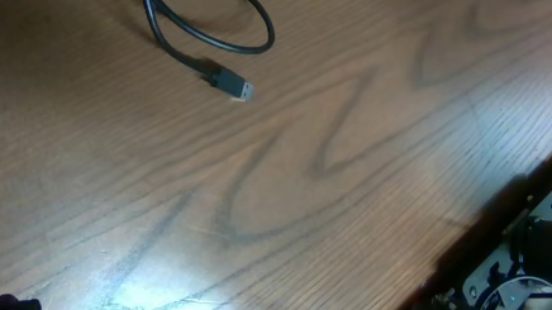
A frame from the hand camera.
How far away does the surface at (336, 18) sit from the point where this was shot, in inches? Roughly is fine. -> 14in
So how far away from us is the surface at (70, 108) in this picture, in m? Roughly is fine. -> 0.25m
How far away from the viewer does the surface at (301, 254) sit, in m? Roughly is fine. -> 0.33m
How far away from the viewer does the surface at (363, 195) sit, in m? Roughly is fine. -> 0.37m
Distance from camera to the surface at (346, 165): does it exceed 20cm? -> Yes
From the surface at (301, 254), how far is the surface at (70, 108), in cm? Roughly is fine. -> 21cm
